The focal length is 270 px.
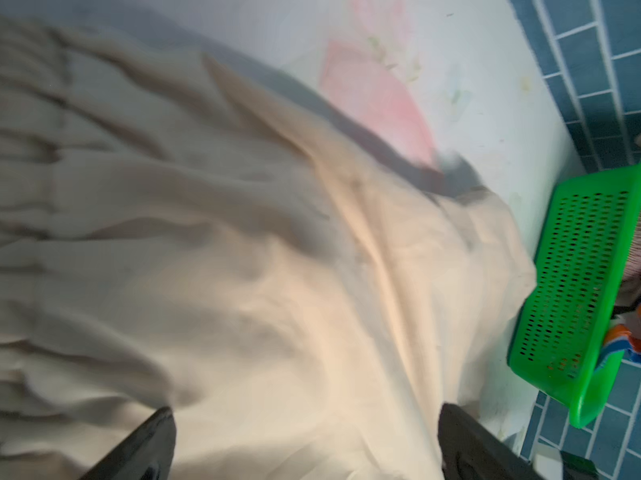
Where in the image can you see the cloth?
(222, 271)

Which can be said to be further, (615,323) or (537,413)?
(537,413)

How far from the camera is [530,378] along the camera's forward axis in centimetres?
41.7

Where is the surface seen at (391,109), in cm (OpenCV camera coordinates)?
(5.6, -9.6, 22.7)

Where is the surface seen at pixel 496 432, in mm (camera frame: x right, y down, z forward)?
(342, 352, 519)

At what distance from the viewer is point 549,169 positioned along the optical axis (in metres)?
0.45

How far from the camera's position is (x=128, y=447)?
0.07 meters

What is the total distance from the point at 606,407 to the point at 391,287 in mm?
744

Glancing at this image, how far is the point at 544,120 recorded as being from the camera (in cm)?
41.5

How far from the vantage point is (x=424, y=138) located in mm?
258

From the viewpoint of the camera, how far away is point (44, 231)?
0.11m

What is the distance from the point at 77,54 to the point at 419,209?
0.611 feet

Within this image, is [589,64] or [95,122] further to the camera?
[589,64]

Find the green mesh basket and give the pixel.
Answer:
(581, 271)

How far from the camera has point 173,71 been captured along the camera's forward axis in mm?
131

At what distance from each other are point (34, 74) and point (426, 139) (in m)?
0.26

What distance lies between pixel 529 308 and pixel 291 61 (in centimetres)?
48.2

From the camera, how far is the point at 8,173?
0.334 feet

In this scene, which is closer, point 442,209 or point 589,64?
point 442,209
